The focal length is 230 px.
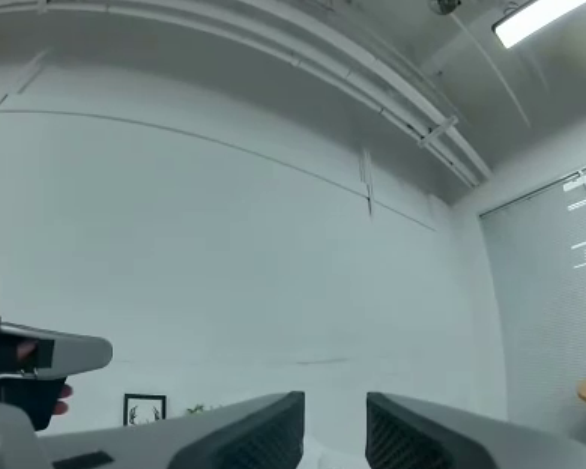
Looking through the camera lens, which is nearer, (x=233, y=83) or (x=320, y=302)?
(x=320, y=302)

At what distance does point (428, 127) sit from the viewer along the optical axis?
1.63m

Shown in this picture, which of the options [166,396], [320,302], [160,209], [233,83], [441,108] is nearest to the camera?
[166,396]

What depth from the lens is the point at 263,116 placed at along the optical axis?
150.4cm

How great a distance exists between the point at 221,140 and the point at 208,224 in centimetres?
53.0

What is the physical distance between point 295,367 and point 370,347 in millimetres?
463

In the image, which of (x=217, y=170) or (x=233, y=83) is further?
(x=233, y=83)

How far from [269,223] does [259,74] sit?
1.35 metres

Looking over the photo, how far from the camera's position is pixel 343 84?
1.43 metres

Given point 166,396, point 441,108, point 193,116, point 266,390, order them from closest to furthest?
point 166,396, point 266,390, point 193,116, point 441,108

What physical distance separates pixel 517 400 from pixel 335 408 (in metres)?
1.77

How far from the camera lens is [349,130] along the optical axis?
6.305ft

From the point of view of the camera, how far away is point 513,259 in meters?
1.49

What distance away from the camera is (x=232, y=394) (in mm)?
747

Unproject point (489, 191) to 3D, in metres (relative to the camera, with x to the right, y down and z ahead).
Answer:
(2.005, -0.546, 1.882)

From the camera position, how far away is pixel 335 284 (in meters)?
1.17

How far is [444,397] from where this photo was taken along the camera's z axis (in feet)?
3.74

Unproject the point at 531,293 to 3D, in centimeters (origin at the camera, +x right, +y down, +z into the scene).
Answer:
(200.3, 40.8, 125.4)

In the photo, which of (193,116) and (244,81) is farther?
(244,81)

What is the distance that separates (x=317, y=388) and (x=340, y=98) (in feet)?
7.92

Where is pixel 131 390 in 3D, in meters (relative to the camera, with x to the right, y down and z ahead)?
(-0.608, 0.517, 0.624)

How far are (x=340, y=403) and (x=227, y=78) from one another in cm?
213.6

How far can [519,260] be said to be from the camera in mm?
1433
